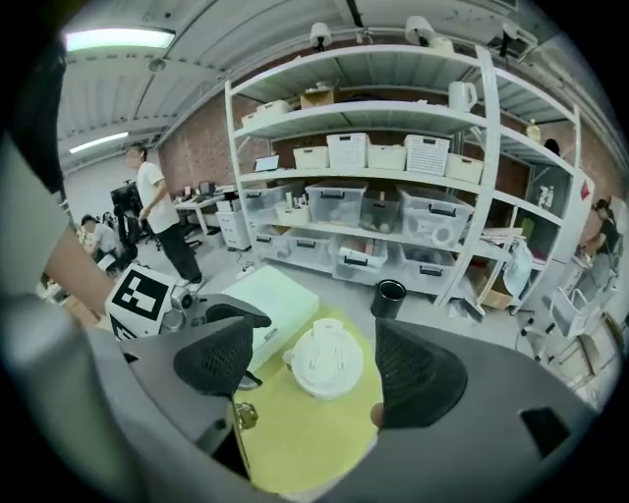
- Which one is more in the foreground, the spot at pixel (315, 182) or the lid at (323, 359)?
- the lid at (323, 359)
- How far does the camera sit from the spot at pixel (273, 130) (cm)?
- ~110.5 cm
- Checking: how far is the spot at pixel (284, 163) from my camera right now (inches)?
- ~66.0 in
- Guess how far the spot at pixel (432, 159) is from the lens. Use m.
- ~0.649 m
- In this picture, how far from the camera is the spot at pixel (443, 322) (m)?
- ~0.945 m
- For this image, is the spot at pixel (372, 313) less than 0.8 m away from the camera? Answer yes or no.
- no
